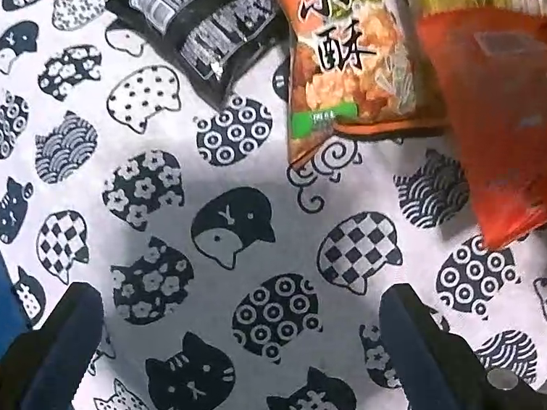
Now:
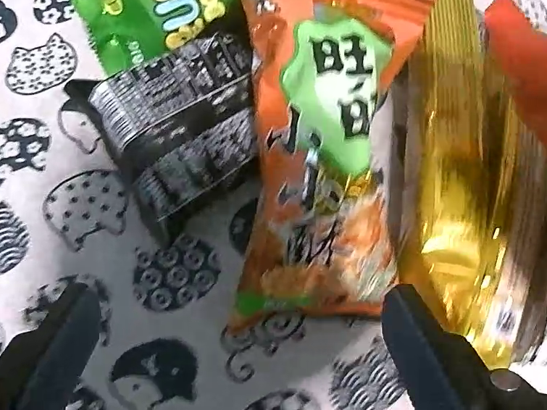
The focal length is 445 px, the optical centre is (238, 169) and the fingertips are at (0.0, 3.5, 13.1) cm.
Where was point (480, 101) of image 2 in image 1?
out of view
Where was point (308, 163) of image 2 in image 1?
out of view
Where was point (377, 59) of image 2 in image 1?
out of view
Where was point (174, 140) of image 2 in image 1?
[207, 11]
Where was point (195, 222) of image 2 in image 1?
[241, 83]
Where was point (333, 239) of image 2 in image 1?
[356, 40]
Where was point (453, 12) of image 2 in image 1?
out of view
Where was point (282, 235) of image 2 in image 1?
[312, 43]
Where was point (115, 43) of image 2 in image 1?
out of view
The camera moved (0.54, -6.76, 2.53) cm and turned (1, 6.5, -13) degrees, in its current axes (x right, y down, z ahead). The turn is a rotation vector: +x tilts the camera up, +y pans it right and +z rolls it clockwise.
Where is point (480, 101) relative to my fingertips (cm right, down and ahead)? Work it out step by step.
In image 1: out of view, so can't triangulate
Estimated depth ≈ 18.9 cm
Right of the camera ≈ 11.6 cm
Down from the camera ≈ -3.3 cm
From the fingertips = (right, down, depth) − fingertips = (11.6, -3.3, 18.9) − (0.0, 3.5, 13.1) = (11.6, -6.8, 5.8) cm
Between the fingers? no
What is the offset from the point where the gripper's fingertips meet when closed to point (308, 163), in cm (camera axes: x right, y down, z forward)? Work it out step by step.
In image 1: out of view, so can't triangulate
Estimated depth ≈ 15.3 cm
Right of the camera = (x − centre x) × depth ÷ focal length = (308 − 238) × 15.3 ÷ 445 = 2.4 cm
Down from the camera = (y − centre y) × depth ÷ focal length = (163 − 169) × 15.3 ÷ 445 = -0.2 cm
From the fingertips = (right, down, depth) − fingertips = (2.4, -0.2, 15.3) − (0.0, 3.5, 13.1) = (2.4, -3.7, 2.2) cm
Between the fingers? no
